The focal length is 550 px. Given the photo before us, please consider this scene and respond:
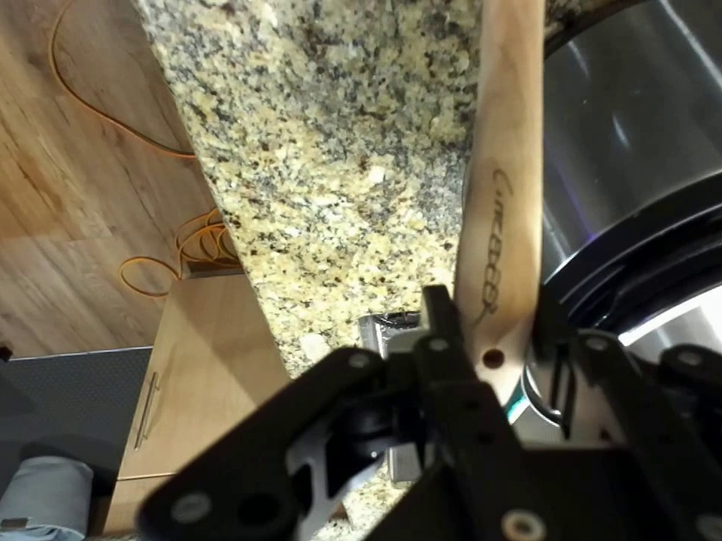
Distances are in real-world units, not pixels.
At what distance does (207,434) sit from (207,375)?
17.5 cm

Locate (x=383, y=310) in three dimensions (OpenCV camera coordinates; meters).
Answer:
(0.024, 0.042, 0.576)

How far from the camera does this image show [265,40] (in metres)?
0.354

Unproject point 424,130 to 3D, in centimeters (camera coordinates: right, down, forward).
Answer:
(4.7, -10.4, 40.5)

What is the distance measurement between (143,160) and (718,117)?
4.883ft

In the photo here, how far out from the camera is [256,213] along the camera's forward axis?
0.467 m

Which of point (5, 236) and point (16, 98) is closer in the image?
point (16, 98)

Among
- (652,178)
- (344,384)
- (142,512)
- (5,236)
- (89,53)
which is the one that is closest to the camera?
(142,512)

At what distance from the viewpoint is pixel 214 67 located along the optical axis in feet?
1.207

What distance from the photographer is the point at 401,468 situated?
0.954m

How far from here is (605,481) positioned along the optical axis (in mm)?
86

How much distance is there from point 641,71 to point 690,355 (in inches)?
7.87

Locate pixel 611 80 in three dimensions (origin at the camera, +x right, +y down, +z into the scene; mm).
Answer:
(127, -97, 274)

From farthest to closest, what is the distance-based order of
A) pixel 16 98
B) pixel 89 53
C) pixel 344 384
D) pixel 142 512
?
1. pixel 16 98
2. pixel 89 53
3. pixel 344 384
4. pixel 142 512

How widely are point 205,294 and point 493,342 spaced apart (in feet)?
5.355

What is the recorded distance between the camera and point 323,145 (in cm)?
41.5

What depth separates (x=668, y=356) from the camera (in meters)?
0.118

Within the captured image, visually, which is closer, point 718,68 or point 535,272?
point 535,272

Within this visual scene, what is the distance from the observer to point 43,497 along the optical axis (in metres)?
2.761

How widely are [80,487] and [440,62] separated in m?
3.206

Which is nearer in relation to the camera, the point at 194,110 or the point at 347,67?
the point at 347,67

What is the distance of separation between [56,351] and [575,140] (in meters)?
2.328

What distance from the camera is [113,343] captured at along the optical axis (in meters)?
2.151
